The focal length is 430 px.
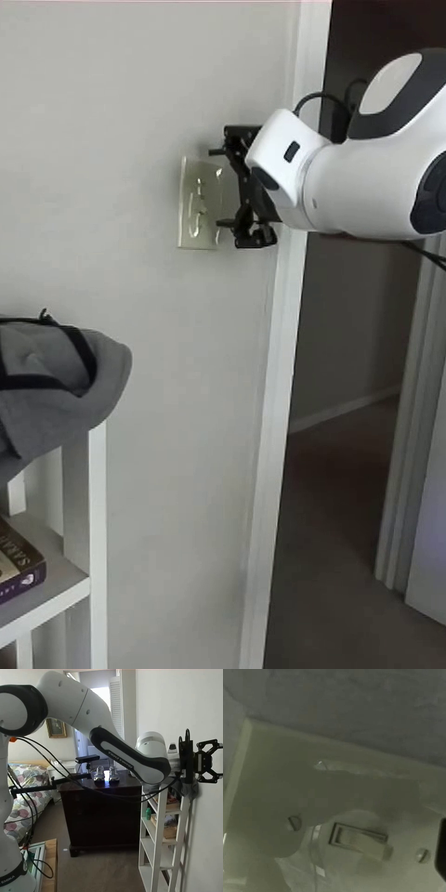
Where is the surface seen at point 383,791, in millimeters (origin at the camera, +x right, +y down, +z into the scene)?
(20, 5, 196)

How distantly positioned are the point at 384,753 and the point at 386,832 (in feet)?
0.116

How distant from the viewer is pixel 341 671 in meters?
0.185

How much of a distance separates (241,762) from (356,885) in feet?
0.254

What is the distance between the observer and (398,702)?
0.632 ft

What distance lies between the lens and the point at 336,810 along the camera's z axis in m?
0.193

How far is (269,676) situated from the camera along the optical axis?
0.585 feet

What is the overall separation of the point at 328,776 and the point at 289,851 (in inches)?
1.50

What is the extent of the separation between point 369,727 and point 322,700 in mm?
24

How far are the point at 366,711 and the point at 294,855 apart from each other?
0.232 feet

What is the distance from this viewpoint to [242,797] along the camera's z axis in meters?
0.183

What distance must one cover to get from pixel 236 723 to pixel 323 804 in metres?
0.052

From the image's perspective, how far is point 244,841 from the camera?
187 mm

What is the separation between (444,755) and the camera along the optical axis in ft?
0.660

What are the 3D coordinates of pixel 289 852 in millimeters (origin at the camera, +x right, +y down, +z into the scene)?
(-20, 33, 192)

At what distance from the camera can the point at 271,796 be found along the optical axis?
0.610ft

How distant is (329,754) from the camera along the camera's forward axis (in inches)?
7.42

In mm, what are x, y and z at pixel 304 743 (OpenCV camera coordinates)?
(-13, -16, 185)
